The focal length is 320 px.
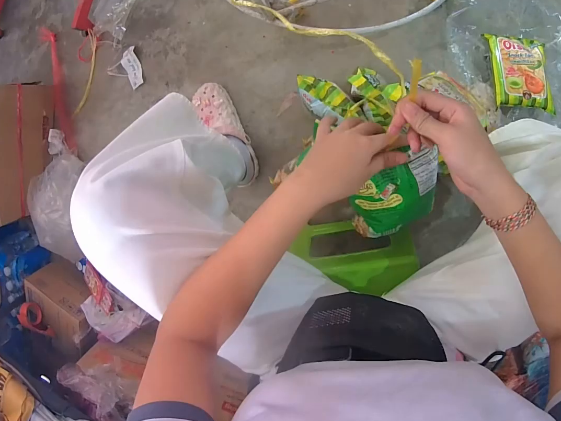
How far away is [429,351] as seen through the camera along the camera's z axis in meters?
0.314

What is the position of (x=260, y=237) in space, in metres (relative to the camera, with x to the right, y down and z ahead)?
(-0.020, 0.027, 0.327)

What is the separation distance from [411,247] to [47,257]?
1.166m

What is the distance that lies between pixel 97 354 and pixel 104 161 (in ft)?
2.392

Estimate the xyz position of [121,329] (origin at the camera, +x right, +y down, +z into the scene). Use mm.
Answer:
(-479, 348, 831)

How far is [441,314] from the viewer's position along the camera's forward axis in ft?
1.242

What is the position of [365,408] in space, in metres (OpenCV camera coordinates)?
(0.060, 0.141, 0.192)

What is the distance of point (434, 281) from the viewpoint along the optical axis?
396mm

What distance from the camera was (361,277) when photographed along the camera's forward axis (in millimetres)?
547

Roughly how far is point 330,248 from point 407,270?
30.3 centimetres

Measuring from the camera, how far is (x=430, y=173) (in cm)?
37.9

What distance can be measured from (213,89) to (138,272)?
50.5 centimetres

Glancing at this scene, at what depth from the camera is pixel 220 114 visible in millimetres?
707

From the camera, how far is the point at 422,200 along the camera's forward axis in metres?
0.413

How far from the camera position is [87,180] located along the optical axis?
12.89 inches

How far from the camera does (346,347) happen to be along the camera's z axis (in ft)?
1.020
